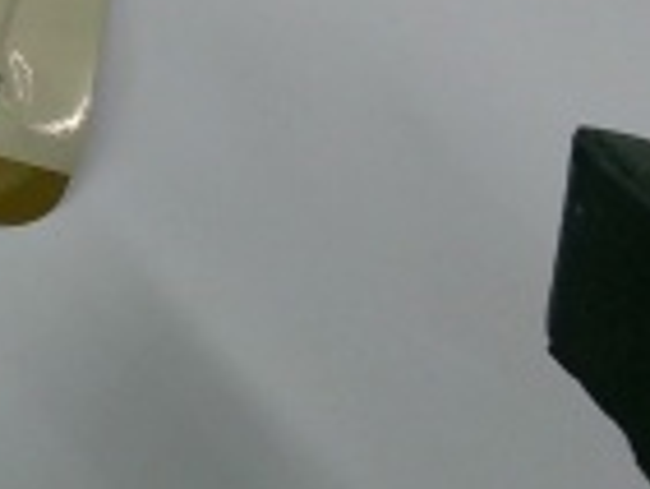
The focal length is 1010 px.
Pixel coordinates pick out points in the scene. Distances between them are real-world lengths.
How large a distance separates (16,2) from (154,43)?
26mm

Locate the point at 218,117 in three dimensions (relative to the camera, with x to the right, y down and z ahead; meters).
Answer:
(-0.018, -0.021, 0.166)

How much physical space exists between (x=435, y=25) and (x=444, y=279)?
53mm

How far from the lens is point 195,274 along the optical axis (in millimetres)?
152

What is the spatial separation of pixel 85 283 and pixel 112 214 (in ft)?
0.041

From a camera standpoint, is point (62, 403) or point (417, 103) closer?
point (62, 403)

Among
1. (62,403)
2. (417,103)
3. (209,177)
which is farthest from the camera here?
(417,103)

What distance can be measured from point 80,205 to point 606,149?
0.267 feet

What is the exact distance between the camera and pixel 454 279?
170 mm

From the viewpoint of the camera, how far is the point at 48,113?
0.145 m

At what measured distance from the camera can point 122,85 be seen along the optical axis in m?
0.161

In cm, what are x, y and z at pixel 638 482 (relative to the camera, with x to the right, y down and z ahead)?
(4.7, 3.6, 16.8)

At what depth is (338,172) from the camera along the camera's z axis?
170mm

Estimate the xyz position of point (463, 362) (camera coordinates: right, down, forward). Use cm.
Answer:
(2.1, 1.8, 16.5)

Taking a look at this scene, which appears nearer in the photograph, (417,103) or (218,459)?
(218,459)

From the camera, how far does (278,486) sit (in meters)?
0.144

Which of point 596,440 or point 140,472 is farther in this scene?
point 596,440

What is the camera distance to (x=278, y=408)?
14.9cm

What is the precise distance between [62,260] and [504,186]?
0.080 m

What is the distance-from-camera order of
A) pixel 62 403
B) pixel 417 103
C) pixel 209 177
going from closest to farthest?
pixel 62 403 → pixel 209 177 → pixel 417 103

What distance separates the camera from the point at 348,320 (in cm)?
16.0

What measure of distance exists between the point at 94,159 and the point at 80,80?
0.041ft

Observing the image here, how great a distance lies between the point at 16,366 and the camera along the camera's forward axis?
13.6 centimetres
